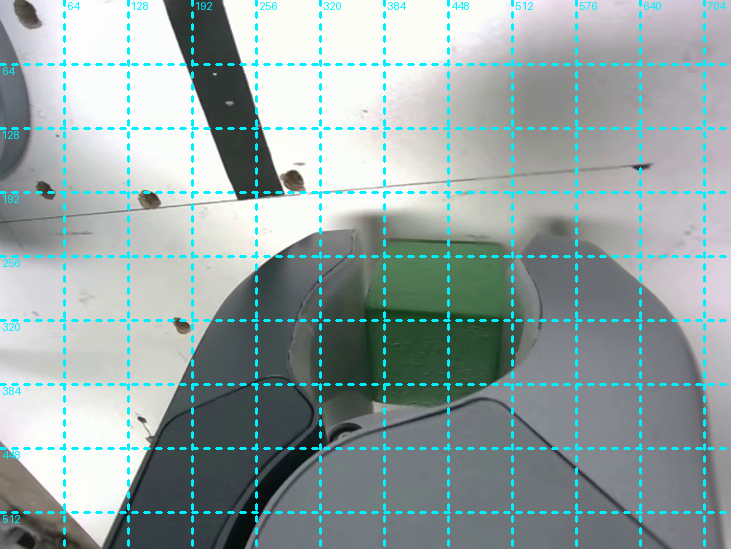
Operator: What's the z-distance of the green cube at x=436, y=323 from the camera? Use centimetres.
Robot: 12.2 cm.
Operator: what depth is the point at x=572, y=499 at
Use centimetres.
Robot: 5.0 cm.
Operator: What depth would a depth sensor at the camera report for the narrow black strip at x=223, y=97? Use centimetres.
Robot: 14.8 cm.
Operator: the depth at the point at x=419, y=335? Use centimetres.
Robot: 12.4 cm.
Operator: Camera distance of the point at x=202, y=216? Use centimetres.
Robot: 17.8 cm.
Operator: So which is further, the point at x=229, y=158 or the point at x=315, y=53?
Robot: The point at x=229, y=158.
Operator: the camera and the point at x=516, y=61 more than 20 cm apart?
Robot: Nope.
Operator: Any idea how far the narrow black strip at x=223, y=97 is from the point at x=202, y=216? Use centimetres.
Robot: 5.0 cm.
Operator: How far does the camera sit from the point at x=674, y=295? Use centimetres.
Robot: 15.0 cm.
